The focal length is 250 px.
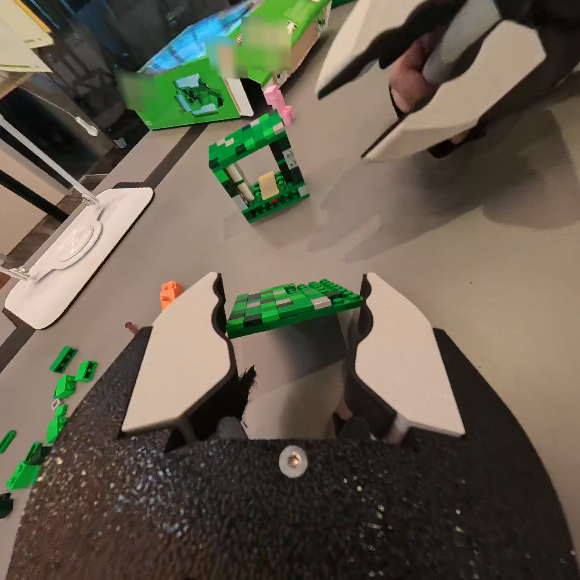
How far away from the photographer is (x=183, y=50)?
0.381 metres

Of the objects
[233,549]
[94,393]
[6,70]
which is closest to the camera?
[233,549]

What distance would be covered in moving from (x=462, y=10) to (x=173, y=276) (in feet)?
0.901

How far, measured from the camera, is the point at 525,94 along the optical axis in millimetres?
118

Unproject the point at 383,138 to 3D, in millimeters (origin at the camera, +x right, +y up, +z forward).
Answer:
(46, 75, 122)

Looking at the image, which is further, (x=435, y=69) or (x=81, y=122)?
(x=81, y=122)

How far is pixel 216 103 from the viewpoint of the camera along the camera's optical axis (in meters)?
0.364

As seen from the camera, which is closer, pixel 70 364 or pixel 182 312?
pixel 182 312

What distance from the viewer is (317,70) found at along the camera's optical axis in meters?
0.356

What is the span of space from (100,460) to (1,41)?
1.289ft

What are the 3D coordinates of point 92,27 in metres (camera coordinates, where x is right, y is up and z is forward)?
(-2.214, 2.947, 2.765)

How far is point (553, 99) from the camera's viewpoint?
0.183 meters

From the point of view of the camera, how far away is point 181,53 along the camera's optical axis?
375mm

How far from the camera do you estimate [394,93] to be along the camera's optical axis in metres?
0.195

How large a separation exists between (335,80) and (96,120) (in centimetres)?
327.8

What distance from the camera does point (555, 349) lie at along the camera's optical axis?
11.4cm

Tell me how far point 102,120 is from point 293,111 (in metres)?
3.085

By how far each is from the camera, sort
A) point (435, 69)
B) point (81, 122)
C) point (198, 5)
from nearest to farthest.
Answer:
point (435, 69), point (81, 122), point (198, 5)

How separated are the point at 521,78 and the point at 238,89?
12.34 inches

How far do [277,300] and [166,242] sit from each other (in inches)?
8.18

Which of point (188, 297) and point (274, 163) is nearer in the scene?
point (188, 297)

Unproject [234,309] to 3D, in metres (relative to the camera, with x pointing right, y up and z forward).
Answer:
(-0.030, -0.010, 0.134)

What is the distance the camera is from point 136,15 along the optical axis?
9.080ft
